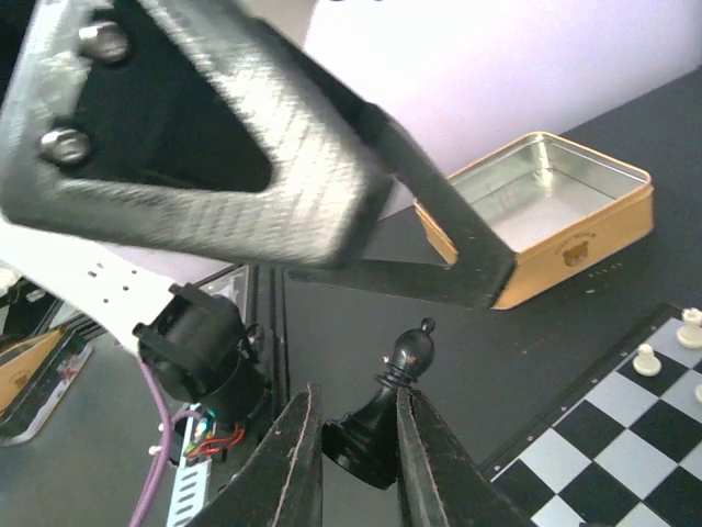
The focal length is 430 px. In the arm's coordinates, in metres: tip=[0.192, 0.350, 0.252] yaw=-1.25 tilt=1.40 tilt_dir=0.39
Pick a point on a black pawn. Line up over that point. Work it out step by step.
Black pawn: at (359, 441)
Going straight down, the gripper lands at: (359, 414)
Gap right in the image ≈ 0.000 m
Gap up in the image ≈ -0.007 m
Image right, in the arm's axes = (cos(yaw), sin(yaw)) = (cos(-1.25), sin(-1.25)) = (0.315, -0.949)
Image up, in the arm's axes = (-sin(yaw), cos(yaw)) = (0.949, 0.315)
Move = gap right × image right + gap up × image up = 0.000 × (0.315, -0.949) + (-0.007) × (0.949, 0.315) = (-0.007, -0.002) m
Goal = tip + move = (0.192, 0.350) + (-0.007, -0.002) = (0.185, 0.348) m
Length of the move = √((-0.007)² + (-0.002)²) = 0.007 m
Lined up already (within 0.02 m)? 0.007 < 0.02, so yes
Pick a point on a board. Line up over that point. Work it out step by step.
Board: at (612, 456)
Going straight down, the gripper lands at: (359, 414)
Gap right in the image ≈ 0.081 m
Gap up in the image ≈ 0.091 m (as if seen from straight overhead; perspective puts the point's pixel below the landing spot)
Image right, in the arm's axes = (cos(yaw), sin(yaw)) = (cos(-1.25), sin(-1.25)) = (0.315, -0.949)
Image up, in the arm's axes = (-sin(yaw), cos(yaw)) = (0.949, 0.315)
Move = gap right × image right + gap up × image up = 0.081 × (0.315, -0.949) + 0.091 × (0.949, 0.315) = (0.112, -0.048) m
Goal = tip + move = (0.192, 0.350) + (0.112, -0.048) = (0.304, 0.302) m
Length of the move = √(0.112² + (-0.048)²) = 0.122 m
Lined up already (within 0.02 m)? 0.122 ≥ 0.02, so no
